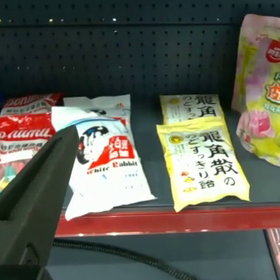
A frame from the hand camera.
What distance separates the yellow bag located at <201, 165> from the camera (inches)? Answer in JSON. -> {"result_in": 17.3}
does point <184, 203> sit further than 8 inches away from the lens
Answer in JSON. -> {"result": true}
Which one is closer up, point <8, 248> or point <203, 61>? Answer in JSON. -> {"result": "point <8, 248>"}
Along the viewing direction, how far away is point <144, 164> (inches)? Answer in JSON. -> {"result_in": 18.6}
For this image, determine the depth of point <151, 89>. I need it in inches. Answer in JSON. -> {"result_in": 23.0}
Find the distance between the yellow bag located at <201, 165> and point <8, 248>. I need it in inches. Answer in JSON. -> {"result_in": 15.4}
9 inches — is point <119, 20> closer than that to the camera? Answer in JSON. -> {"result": false}
